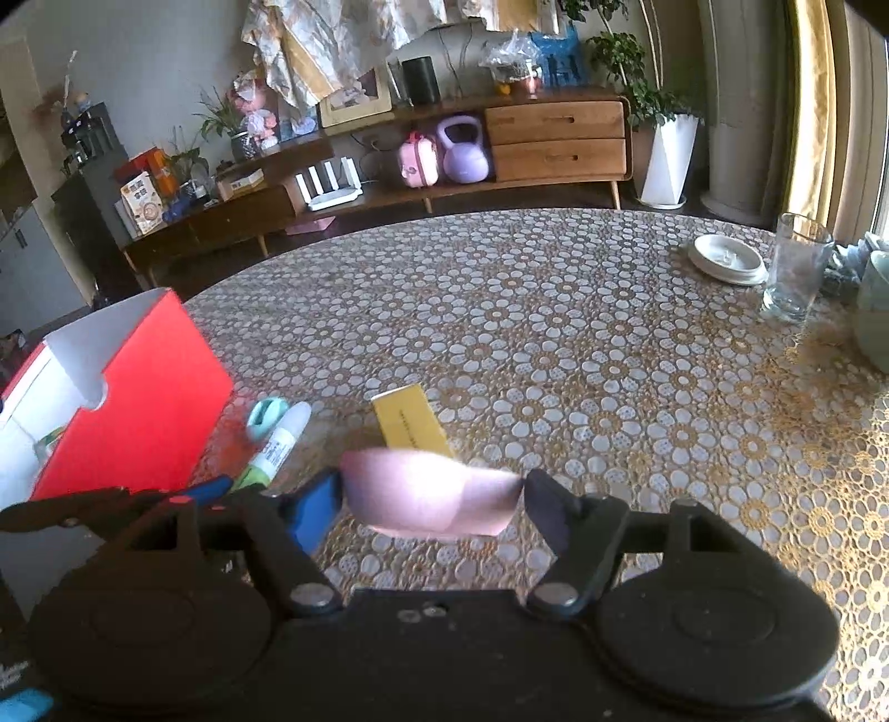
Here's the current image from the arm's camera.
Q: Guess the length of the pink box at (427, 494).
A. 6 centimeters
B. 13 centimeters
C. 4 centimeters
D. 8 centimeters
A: A
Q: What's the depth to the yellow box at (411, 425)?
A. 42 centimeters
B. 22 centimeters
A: B
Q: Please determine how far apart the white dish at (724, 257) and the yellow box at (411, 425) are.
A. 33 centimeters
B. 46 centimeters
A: A
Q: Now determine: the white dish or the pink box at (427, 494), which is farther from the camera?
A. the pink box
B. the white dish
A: B
